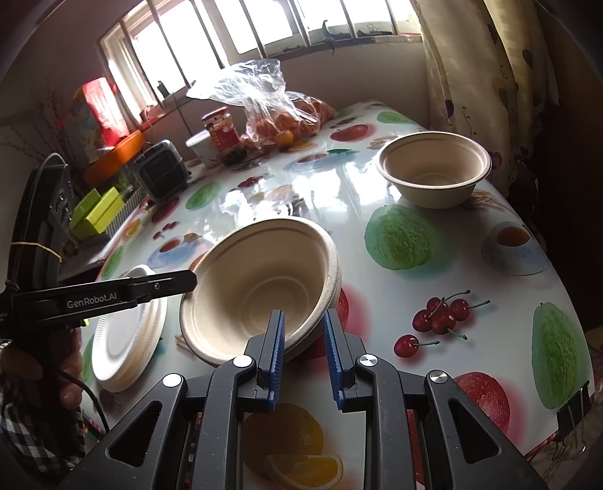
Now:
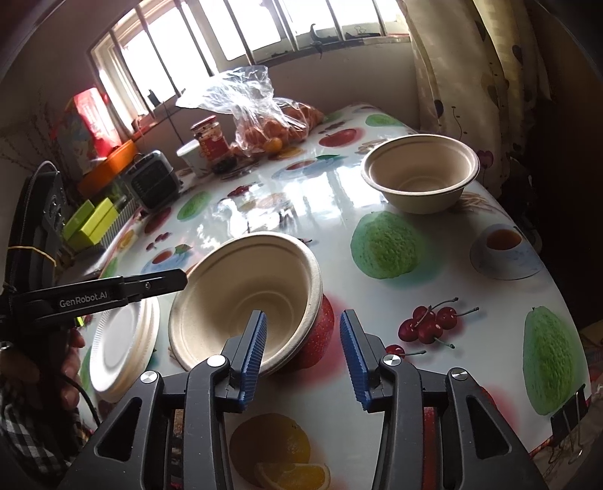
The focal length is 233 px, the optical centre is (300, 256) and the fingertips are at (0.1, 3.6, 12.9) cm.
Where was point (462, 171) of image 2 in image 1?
[474, 169]
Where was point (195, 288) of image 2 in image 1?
[206, 275]
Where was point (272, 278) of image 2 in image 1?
[287, 263]
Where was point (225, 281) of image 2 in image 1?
[238, 270]
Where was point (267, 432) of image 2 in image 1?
[278, 423]
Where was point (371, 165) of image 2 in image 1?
[385, 159]
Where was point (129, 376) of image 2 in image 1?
[134, 364]
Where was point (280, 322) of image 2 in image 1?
[294, 306]
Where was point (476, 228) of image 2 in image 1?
[486, 225]
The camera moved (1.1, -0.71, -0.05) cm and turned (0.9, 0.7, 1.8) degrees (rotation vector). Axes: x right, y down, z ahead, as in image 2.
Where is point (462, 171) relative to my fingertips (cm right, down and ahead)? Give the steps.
Match in image 1: (474, 169)
Lens distortion: too large to triangulate
Estimated depth ≈ 19.3 cm
Right of the camera ≈ 17.4 cm
Down from the camera ≈ -9.1 cm
Offset = (right, down, depth) − fingertips = (17.4, -9.1, 19.3) − (0.1, 3.6, 12.9) = (17.3, -12.7, 6.4) cm
Would closing now pinch that exact spot? no
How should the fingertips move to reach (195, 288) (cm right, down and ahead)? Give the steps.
Match in image 1: (206, 275)
Lens distortion: small
With the camera's turn undone = (206, 275) rotated by (-0.9, -0.7, -1.8) degrees = (203, 282)
Parallax in x = 203 − 195 = 8 px, too small to triangulate
Estimated depth ≈ 19.0 cm
Right of the camera ≈ -9.3 cm
Down from the camera ≈ 2.9 cm
Offset = (right, down, depth) − fingertips = (-9.3, 2.9, 19.0) − (0.1, 3.6, 12.9) = (-9.4, -0.7, 6.1) cm
Would closing now pinch that exact spot? no
